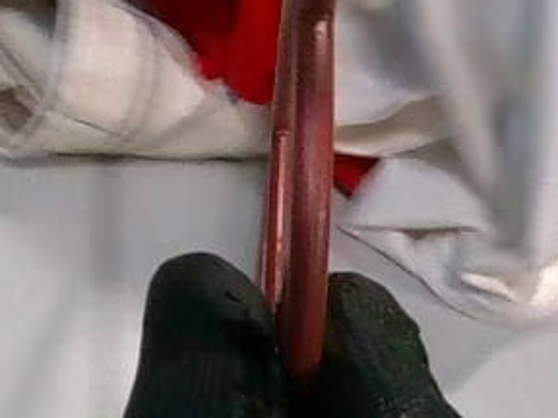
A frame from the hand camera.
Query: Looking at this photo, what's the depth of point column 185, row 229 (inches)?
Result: 9.3 inches, roughly.
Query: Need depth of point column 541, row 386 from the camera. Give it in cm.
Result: The depth is 24.8 centimetres.
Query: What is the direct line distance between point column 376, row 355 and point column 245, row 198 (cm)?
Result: approx 18.3 centimetres
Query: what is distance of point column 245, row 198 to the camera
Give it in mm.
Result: About 256 millimetres from the camera.
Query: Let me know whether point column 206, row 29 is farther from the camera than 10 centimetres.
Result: yep
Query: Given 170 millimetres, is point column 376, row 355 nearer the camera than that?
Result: yep
